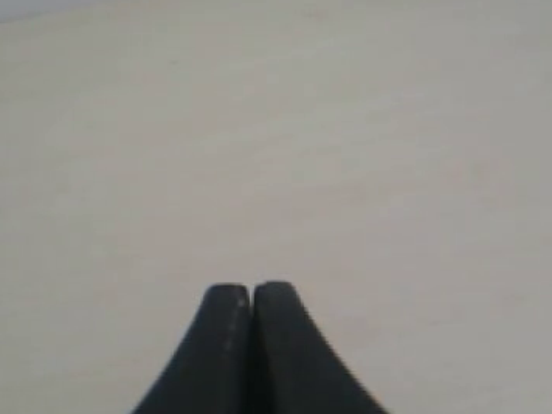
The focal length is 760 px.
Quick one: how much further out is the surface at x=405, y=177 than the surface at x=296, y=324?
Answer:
roughly 32 centimetres
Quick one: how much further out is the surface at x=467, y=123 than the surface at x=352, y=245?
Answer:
roughly 7 centimetres
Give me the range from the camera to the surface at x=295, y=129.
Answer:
roughly 47 centimetres
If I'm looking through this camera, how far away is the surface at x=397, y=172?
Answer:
roughly 43 centimetres
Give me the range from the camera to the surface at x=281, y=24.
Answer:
roughly 58 centimetres
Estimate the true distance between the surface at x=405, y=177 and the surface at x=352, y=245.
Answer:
roughly 6 centimetres
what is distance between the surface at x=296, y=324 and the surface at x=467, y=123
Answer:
roughly 38 centimetres
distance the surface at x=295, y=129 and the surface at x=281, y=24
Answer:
roughly 15 centimetres
